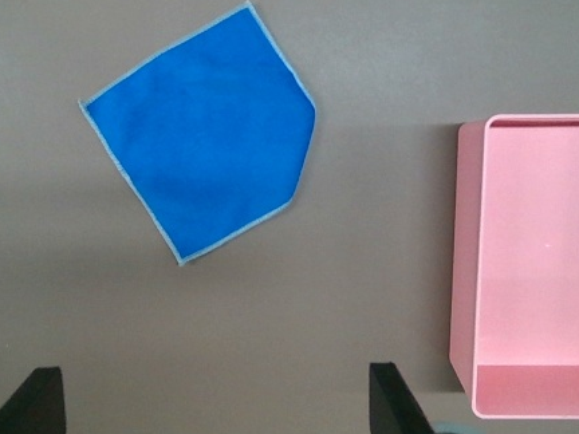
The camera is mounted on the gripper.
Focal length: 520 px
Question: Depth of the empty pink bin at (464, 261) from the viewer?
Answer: It's about 60.5 centimetres away.

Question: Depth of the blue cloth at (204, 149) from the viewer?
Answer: It's about 61.4 centimetres away.

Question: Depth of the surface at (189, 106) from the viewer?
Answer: It's about 60.4 centimetres away.

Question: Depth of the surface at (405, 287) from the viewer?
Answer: It's about 65.5 centimetres away.

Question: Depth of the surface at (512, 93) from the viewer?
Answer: It's about 61.3 centimetres away.

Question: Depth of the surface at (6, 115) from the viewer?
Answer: It's about 60.1 centimetres away.

